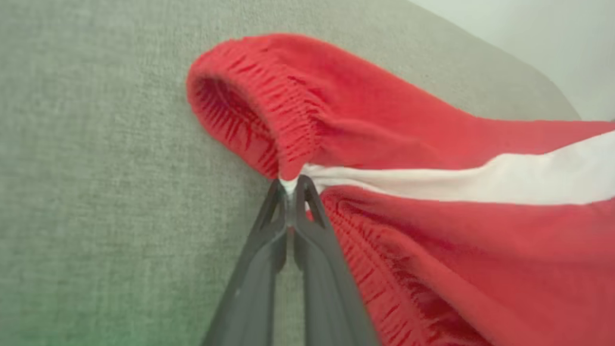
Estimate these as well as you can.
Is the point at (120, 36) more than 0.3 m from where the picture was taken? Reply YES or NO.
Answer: NO
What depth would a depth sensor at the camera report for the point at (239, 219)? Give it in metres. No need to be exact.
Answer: 0.11
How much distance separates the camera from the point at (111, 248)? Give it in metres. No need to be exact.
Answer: 0.08
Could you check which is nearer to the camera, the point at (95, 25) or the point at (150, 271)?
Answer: point at (150, 271)
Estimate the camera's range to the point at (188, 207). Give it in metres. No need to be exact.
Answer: 0.10
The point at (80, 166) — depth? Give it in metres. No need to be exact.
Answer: 0.09
